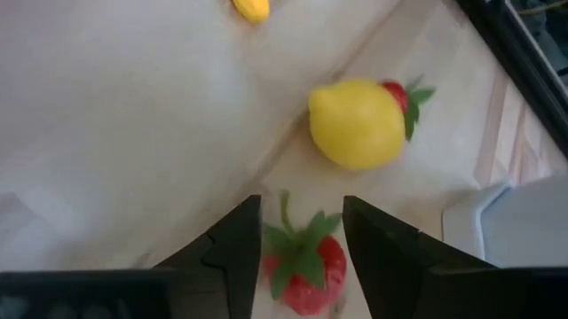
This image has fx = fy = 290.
Please report the offset of the yellow lemon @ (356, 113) from the fingertips as a signed x, y, z triple in centimetres along the camera axes x right, y down, z forward.
=> (2.3, -3.9, 2.3)
